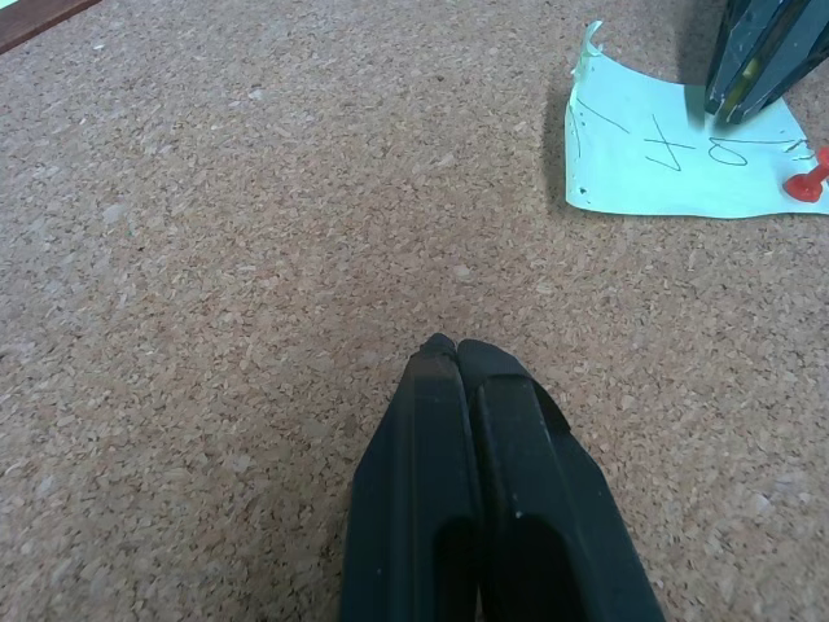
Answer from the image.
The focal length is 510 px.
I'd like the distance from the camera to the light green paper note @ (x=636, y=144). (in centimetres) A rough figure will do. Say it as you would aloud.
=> fourteen centimetres
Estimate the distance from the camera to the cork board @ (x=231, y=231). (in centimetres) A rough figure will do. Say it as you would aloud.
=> twelve centimetres
